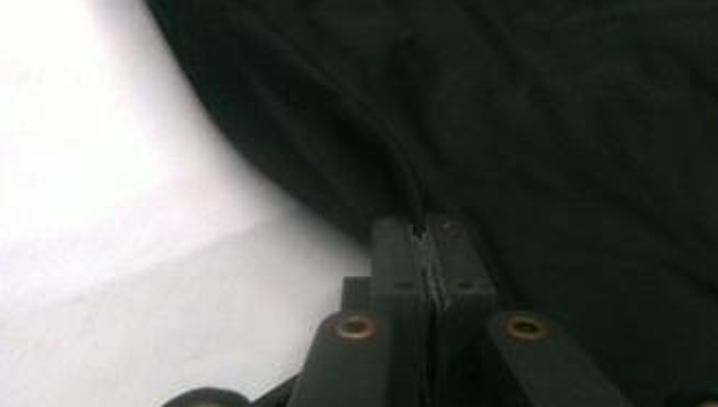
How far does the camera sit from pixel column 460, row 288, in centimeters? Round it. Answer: 8 cm
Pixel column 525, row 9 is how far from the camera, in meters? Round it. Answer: 0.18 m
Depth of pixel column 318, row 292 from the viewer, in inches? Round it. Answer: 5 in
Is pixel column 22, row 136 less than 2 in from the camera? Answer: Nope
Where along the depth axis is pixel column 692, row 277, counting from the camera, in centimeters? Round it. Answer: 15 cm
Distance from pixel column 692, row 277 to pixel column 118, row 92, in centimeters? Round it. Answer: 18 cm
